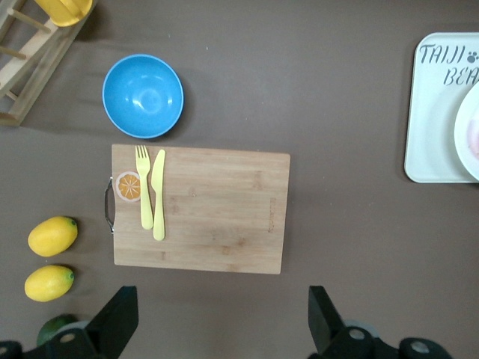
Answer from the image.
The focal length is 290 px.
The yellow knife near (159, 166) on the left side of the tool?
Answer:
yes
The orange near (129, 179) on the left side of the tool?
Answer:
yes
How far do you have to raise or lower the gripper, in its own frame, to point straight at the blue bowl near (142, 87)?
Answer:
The up/down move of the end effector in its own frame that lines it up with the blue bowl near (142, 87) is 199 millimetres up.
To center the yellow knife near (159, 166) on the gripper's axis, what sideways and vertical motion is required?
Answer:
The gripper should go 143 millimetres left and 59 millimetres up.
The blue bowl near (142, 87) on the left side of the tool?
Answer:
yes
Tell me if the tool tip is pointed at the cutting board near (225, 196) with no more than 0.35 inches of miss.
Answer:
no
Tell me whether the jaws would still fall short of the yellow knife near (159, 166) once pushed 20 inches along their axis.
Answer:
no
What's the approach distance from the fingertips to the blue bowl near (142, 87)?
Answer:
The blue bowl near (142, 87) is 364 millimetres ahead.
